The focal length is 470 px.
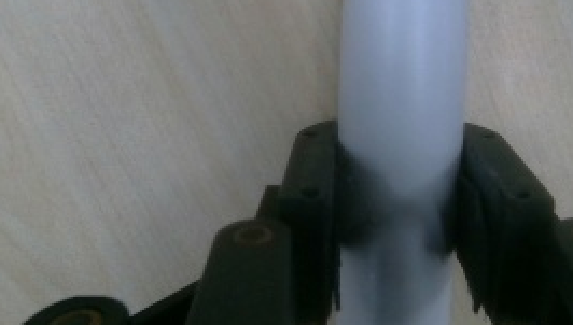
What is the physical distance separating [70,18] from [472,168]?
0.09 meters

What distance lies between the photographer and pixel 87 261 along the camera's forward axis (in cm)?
12.1

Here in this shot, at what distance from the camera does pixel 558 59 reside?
0.09 metres

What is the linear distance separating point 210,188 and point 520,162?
67 mm

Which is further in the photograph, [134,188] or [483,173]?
[134,188]

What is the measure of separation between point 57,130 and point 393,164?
2.93 inches

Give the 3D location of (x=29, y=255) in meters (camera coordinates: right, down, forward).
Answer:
(-0.060, 0.022, 0.122)

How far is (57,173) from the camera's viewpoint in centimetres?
11.3

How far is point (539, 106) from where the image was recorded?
0.10 metres

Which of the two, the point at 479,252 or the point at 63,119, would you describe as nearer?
the point at 479,252

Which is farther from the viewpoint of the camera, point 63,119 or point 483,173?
point 63,119

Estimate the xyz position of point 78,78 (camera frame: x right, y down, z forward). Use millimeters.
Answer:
(-43, -18, 104)

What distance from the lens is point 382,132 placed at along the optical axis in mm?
79

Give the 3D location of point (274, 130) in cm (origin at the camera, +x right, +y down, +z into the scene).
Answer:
(-0.2, -0.7, 10.5)

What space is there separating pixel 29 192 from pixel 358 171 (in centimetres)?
7.8

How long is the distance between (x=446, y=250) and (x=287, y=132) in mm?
42

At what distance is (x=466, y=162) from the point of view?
0.08 metres

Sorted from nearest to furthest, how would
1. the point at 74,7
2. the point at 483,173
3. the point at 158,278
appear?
1. the point at 483,173
2. the point at 74,7
3. the point at 158,278

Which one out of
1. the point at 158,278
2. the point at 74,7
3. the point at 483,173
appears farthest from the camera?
the point at 158,278

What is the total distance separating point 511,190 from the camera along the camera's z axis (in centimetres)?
7.1

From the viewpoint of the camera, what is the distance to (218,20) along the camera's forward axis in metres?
0.10

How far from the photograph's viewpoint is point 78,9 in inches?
3.89

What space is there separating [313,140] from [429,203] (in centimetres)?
2.5
